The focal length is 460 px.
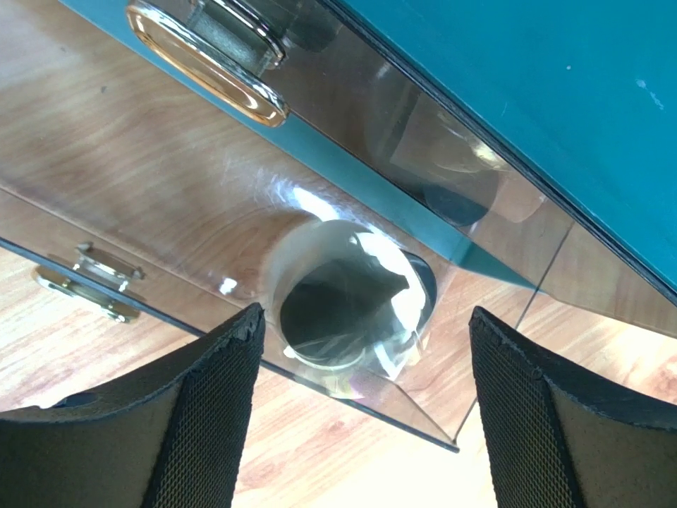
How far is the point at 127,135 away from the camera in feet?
0.705

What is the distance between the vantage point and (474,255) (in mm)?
268

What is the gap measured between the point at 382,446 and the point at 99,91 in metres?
0.242

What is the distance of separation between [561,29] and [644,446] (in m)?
0.086

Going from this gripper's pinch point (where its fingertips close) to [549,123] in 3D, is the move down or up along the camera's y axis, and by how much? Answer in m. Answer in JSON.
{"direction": "up", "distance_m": 0.049}

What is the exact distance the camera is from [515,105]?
0.304 ft

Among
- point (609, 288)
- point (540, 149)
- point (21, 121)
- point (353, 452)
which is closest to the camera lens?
point (540, 149)

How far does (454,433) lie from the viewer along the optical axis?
0.963 ft

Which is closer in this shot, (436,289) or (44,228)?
(44,228)

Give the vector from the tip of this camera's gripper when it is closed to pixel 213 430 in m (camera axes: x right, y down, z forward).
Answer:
(-0.037, 0.018, -0.047)

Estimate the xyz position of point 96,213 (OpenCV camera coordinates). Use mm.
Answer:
(-110, -18, 215)

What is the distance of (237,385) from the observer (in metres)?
0.119

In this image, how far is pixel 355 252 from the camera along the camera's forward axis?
9.89 inches

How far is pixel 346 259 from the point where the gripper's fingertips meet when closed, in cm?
10.3

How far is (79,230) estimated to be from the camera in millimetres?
214

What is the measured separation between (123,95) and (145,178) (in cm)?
3.8

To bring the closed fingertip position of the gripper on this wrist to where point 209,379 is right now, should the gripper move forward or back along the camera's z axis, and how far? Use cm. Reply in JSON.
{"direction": "back", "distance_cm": 4.9}

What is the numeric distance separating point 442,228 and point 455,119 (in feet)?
0.563

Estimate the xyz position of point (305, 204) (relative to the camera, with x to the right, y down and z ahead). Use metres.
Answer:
(-0.017, -0.026, 0.245)

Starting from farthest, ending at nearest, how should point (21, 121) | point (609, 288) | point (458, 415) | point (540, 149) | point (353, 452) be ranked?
point (458, 415) > point (353, 452) > point (21, 121) > point (609, 288) > point (540, 149)

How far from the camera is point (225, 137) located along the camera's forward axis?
22.8cm

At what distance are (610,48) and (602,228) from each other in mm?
42

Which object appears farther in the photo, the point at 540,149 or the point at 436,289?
the point at 436,289

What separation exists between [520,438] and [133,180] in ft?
0.642

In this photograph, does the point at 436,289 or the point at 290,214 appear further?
the point at 436,289

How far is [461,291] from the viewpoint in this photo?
282 millimetres

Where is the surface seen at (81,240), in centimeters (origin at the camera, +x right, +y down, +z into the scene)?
(-11.6, -0.6, 21.5)
